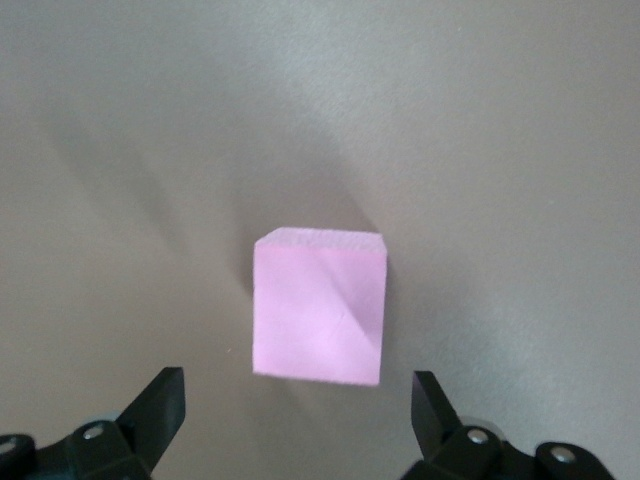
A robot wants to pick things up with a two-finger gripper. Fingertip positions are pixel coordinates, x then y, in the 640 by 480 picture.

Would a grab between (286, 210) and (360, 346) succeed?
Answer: No

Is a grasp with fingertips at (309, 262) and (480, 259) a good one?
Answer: No

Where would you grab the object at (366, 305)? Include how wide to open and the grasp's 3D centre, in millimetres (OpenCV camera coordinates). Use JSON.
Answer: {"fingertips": [[248, 291], [401, 303]], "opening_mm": 82, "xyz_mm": [0, 28, 205]}

